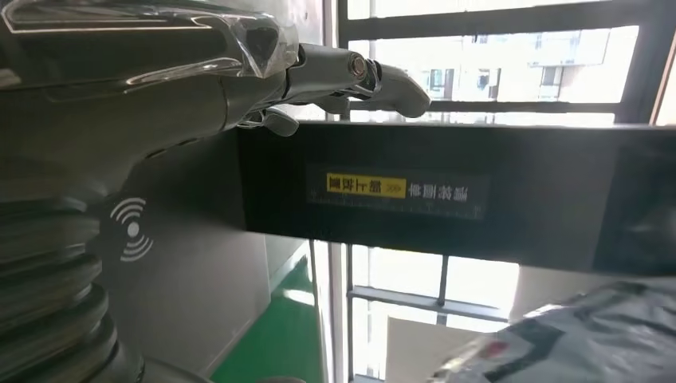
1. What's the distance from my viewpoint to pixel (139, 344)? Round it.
around 28 centimeters
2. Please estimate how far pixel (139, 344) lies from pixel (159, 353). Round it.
around 3 centimeters
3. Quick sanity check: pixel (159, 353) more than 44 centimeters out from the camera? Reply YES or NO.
NO
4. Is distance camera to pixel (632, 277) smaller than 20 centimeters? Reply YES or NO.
NO
